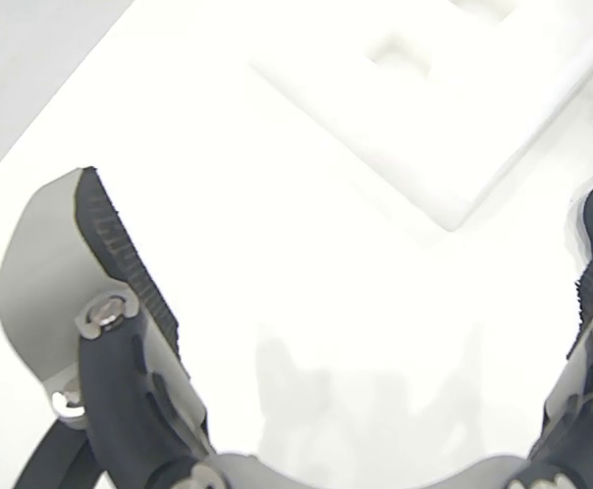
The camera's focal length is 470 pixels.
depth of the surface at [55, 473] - 3.4 in
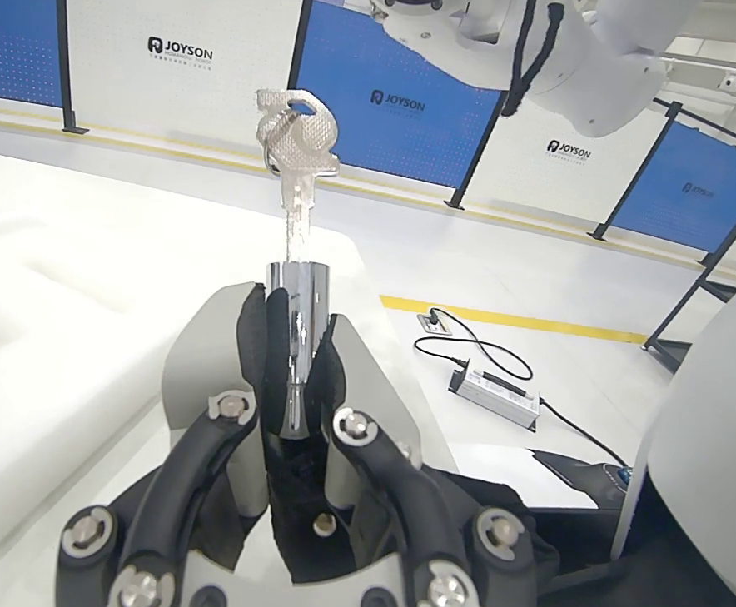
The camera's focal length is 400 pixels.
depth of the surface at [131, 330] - 9.4 in
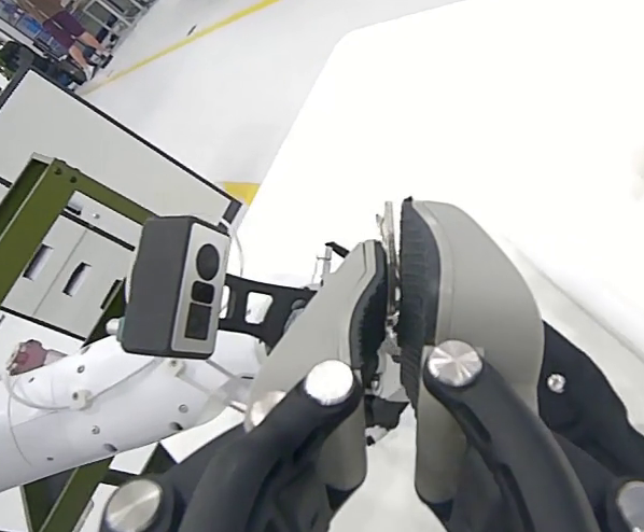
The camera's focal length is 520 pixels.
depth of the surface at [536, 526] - 2.4 in
